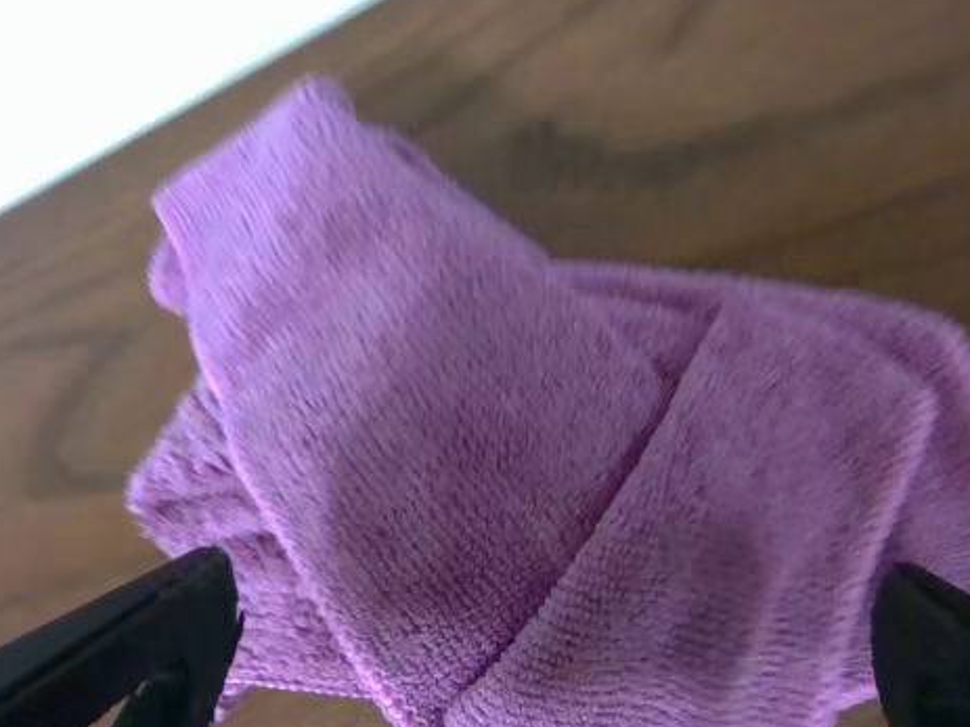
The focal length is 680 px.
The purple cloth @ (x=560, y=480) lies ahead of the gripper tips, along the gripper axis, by 30 millimetres.
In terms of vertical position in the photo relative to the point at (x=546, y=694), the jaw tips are further up.
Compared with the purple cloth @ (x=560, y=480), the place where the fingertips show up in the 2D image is lower.
